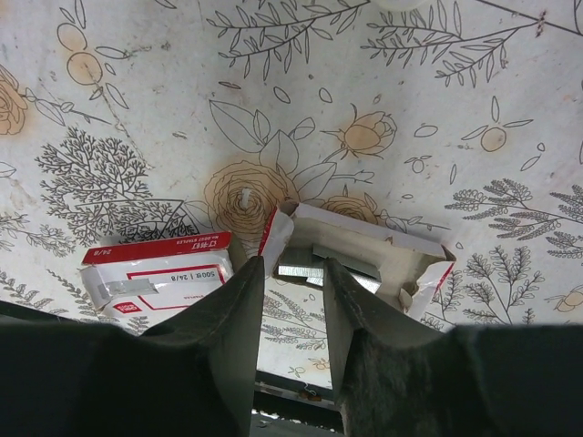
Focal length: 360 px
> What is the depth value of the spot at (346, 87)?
Around 13 cm.
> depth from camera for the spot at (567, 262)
Depth: 16 cm.
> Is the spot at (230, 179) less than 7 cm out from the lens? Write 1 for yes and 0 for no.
0
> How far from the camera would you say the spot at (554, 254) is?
16 cm from the camera.
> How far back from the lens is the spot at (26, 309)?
Somewhere near 20 cm.
